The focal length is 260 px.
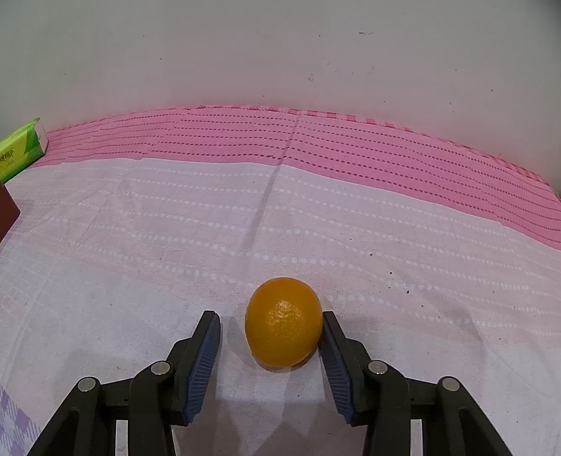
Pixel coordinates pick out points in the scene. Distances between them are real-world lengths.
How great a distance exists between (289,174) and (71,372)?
0.680 feet

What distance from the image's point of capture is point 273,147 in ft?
0.797

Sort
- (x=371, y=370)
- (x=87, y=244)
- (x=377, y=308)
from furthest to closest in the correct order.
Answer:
(x=87, y=244) → (x=377, y=308) → (x=371, y=370)

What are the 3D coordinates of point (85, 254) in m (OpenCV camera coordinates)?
(-0.138, 0.015, 0.146)

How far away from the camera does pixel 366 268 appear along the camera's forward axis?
0.145 metres

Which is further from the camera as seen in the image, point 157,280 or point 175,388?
point 157,280

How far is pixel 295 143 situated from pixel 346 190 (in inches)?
3.26

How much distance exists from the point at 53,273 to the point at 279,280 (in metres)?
0.166

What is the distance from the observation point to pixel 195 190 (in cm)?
19.5

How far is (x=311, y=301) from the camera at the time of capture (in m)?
0.100

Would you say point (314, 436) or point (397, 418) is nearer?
point (397, 418)

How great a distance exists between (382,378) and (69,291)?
0.589 feet

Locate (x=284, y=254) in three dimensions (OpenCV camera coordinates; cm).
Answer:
(0.2, 1.5, 15.1)

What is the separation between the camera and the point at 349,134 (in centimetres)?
27.2

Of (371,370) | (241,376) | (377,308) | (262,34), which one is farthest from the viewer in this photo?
(262,34)

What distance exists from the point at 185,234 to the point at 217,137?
143mm

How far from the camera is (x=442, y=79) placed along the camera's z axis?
9.70 inches

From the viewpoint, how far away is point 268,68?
0.289 m

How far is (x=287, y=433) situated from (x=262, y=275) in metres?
0.083

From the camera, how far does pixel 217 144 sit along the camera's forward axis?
0.251 meters

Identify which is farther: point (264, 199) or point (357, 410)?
point (264, 199)

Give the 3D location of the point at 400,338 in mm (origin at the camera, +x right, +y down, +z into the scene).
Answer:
(62, 54, 113)

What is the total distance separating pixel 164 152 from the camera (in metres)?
0.242
